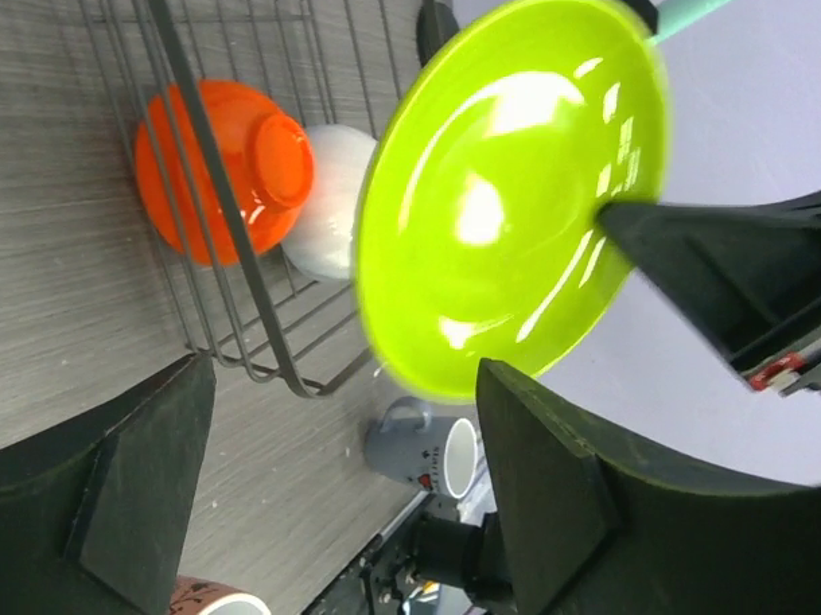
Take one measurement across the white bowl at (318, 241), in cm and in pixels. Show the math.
Actual size ≈ 11.0 cm
Opposite edges: (312, 277), (342, 125)
Size in pixels = √((342 − 312)² + (277 − 125)²) = 155 px
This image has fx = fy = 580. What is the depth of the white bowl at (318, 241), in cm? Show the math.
Depth = focal length × actual size ÷ size in pixels = 580 × 11.0 ÷ 155 = 41.2 cm
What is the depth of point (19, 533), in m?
0.062
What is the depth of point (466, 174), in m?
0.210
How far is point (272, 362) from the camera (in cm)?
43.8
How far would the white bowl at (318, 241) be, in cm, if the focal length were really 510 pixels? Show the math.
Depth = focal length × actual size ÷ size in pixels = 510 × 11.0 ÷ 155 = 36.2 cm
